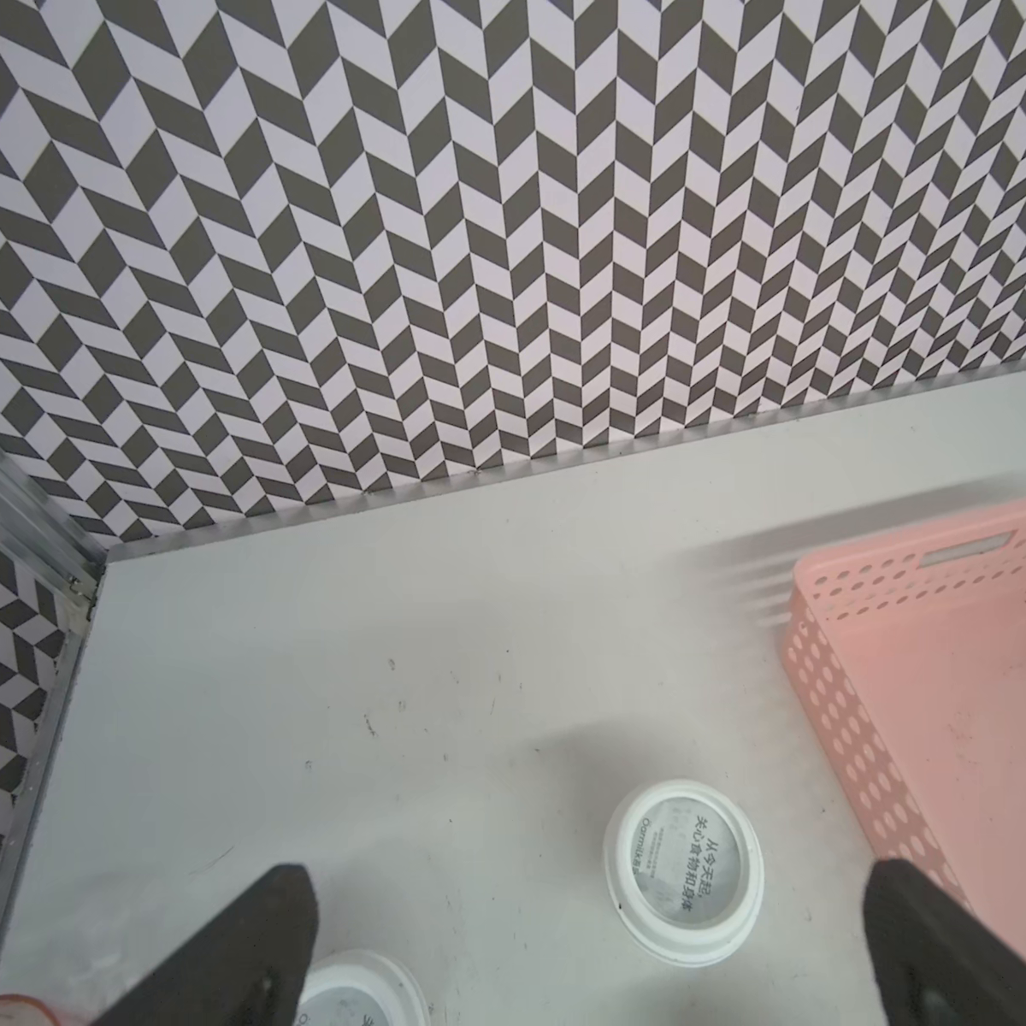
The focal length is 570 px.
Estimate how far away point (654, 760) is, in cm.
35.4
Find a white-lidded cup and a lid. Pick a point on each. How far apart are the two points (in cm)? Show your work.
White-lidded cup: at (680, 842), depth ≈ 26.8 cm
Lid: at (361, 988), depth ≈ 22.7 cm
Difference across the image ≈ 14.0 cm
Depth difference = 26.8 − 22.7 = 4.1 cm
Distance = √(difference across the image² + depth difference²) = √(14.0² + 4.1²) = 14.6 cm
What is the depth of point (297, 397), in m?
0.436
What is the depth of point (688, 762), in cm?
35.3
